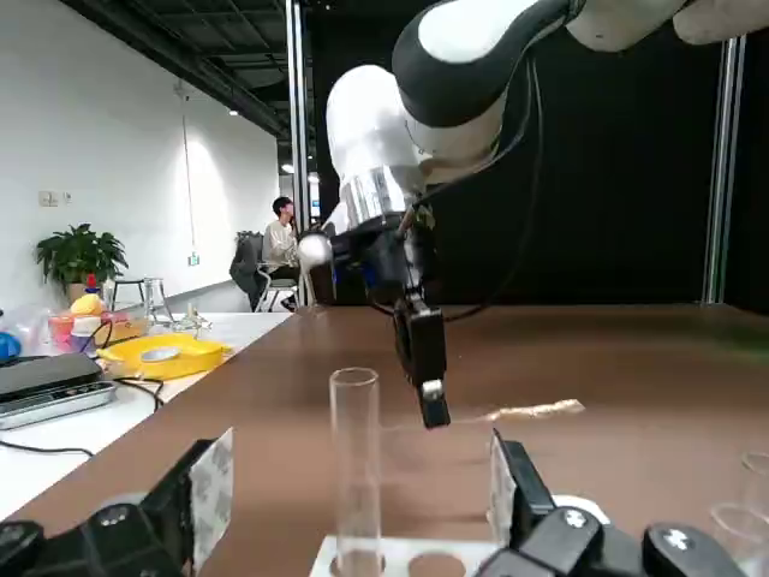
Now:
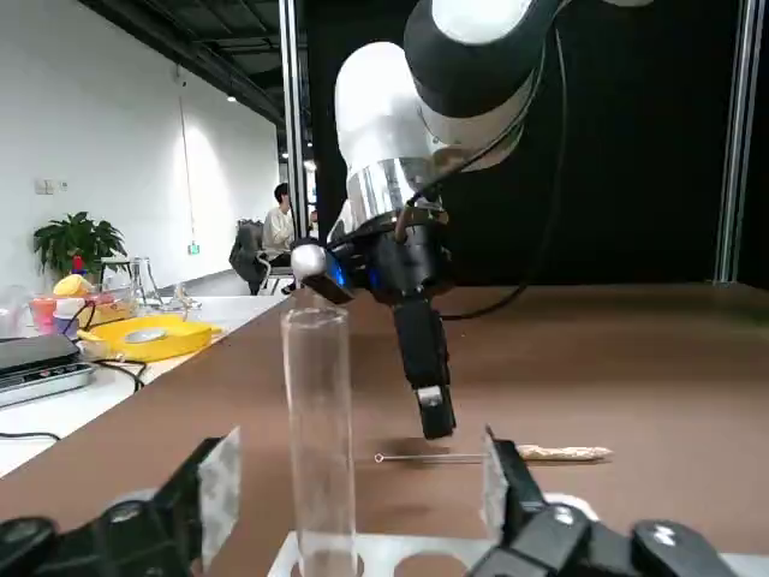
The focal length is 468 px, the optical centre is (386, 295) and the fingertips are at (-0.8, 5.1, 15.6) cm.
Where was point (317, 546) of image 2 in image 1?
[352, 545]
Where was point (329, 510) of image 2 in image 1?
[365, 514]
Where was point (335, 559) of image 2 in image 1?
[365, 558]
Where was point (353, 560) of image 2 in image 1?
[378, 559]
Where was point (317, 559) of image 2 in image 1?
[352, 557]
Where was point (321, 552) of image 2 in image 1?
[355, 551]
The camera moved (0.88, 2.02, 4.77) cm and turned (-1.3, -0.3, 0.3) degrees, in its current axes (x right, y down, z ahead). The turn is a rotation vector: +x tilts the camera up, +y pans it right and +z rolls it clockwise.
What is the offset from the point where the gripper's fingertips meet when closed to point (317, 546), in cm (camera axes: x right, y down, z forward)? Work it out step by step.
In image 1: (352, 545)
Lens distortion: small
Corrected for the turn = (352, 545) rotated by (1.3, 0.3, -0.3) degrees = (356, 532)
Parallax in x = 356 - 317 = 39 px
Pixels from centre = 356 - 386 = -30 px
Depth = (focal length * move right - pixels from centre * move ahead) / parallax = (468 * 0.88 - (-30) * 4.77) / 39 = (411.84 - (-143.1)) / 39 = 554.94 / 39 = 14.2 cm
Right of the camera = (x - centre x) * depth / focal length = (317 - 386) * 14.2 / 468 = -2.1 cm
Down from the camera = (y - centre y) * depth / focal length = (546 - 295) * 14.2 / 468 = 7.6 cm
Offset = (right, down, depth) - fingertips = (-2.1, 7.6, 14.2) - (-0.8, 5.1, 15.6) = (-1.3, 2.5, -1.4) cm
Between the fingers? no
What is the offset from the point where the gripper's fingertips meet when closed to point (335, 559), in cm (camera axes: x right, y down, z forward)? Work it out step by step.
In image 1: (365, 558)
Lens distortion: small
Corrected for the turn = (365, 558) rotated by (1.3, 0.3, -0.3) degrees = (369, 544)
Parallax in x = 369 - 335 = 34 px
Pixels from centre = 369 - 386 = -17 px
Depth = (focal length * move right - pixels from centre * move ahead) / parallax = (468 * 0.88 - (-17) * 4.77) / 34 = (411.84 - (-81.09)) / 34 = 492.93 / 34 = 14.5 cm
Right of the camera = (x - centre x) * depth / focal length = (335 - 386) * 14.5 / 468 = -1.6 cm
Down from the camera = (y - centre y) * depth / focal length = (559 - 295) * 14.5 / 468 = 8.2 cm
Offset = (right, down, depth) - fingertips = (-1.6, 8.2, 14.5) - (-0.8, 5.1, 15.6) = (-0.8, 3.1, -1.1) cm
Between the fingers? no
